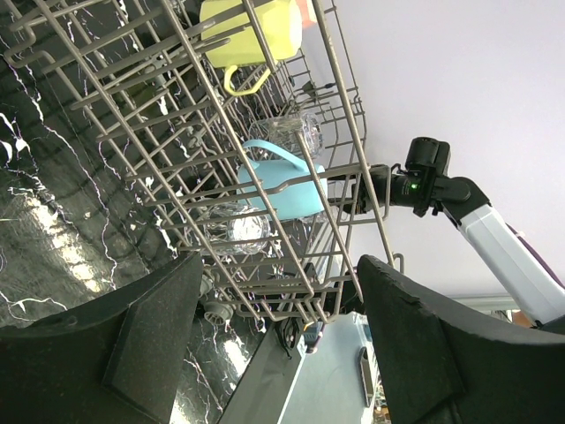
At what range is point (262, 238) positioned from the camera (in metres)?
0.308

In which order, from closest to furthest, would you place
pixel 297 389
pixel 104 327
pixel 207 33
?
pixel 104 327
pixel 207 33
pixel 297 389

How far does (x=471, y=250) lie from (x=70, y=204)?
830mm

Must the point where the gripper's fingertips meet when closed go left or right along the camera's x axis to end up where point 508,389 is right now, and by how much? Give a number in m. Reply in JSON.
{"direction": "right", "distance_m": 0.039}

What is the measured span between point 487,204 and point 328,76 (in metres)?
0.372

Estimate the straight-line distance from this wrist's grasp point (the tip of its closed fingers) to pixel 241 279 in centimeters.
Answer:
36.1

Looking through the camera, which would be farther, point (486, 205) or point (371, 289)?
point (486, 205)

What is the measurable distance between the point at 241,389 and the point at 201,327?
0.390 ft

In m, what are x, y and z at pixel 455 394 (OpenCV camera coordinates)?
(0.034, 0.036, 0.068)

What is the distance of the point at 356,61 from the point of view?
2.336 ft

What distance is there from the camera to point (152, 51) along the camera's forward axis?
0.211m

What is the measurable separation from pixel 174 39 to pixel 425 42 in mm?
611

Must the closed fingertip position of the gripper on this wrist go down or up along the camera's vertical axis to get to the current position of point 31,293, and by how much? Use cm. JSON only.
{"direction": "down", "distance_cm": 4.0}

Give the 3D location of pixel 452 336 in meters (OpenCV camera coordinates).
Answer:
(0.034, 0.024, 0.069)

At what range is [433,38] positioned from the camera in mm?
650

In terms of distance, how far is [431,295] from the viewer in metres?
0.097

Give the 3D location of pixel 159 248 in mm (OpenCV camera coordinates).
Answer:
(-135, 36, 373)

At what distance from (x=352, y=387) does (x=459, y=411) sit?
886mm

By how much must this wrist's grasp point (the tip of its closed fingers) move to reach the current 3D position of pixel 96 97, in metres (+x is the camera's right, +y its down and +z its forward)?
(-0.131, -0.103, 0.093)

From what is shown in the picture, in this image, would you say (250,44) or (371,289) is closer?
(371,289)

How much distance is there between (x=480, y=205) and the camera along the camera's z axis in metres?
0.523

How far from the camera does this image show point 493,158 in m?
0.710

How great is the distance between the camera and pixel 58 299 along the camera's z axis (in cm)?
27.2

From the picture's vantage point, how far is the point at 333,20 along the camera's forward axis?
2.089 ft

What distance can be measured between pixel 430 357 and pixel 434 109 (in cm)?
73.0

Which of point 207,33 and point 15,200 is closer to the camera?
point 15,200

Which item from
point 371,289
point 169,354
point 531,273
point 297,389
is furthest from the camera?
point 297,389
